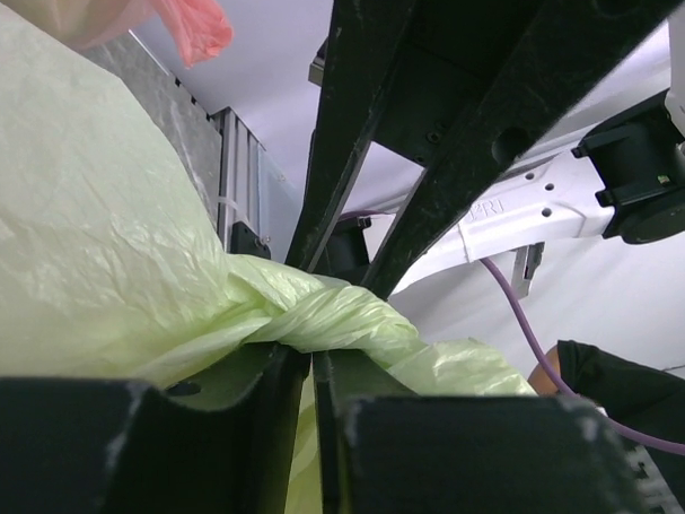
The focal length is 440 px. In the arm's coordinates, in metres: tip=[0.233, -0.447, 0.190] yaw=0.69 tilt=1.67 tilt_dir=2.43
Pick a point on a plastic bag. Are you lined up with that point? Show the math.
Plastic bag: pixel (84, 16)
Where the gripper would land, going straight down: (304, 309)
Gap right in the picture ≈ -0.116 m
Gap up in the picture ≈ 0.208 m
Picture right, in the arm's axes = (cos(yaw), sin(yaw)) = (cos(0.69), sin(0.69)) = (0.771, 0.637)
Picture up, in the arm's axes = (-sin(yaw), cos(yaw)) = (-0.637, 0.771)
Move = gap right * picture right + gap up * picture up = -0.116 * (0.771, 0.637) + 0.208 * (-0.637, 0.771) = (-0.222, 0.086) m
Goal = tip + move = (0.233, -0.447) + (-0.222, 0.086) = (0.011, -0.361) m
Distance to move = sqrt((-0.222)^2 + 0.086^2) = 0.238 m
Lined up (within 0.02 m)? 0.238 >= 0.02, so no
